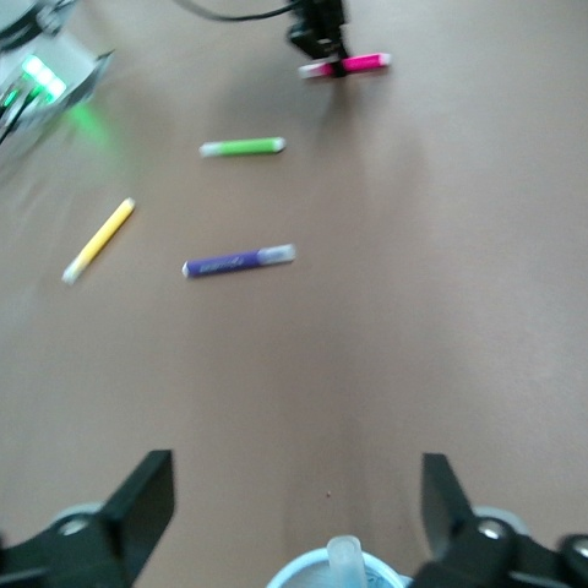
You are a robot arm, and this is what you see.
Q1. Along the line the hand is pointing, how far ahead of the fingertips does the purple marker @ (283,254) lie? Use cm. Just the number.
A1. 32.5

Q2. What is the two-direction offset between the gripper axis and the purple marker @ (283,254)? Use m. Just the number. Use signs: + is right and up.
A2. -0.037, 0.065

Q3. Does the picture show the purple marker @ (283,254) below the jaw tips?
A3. no

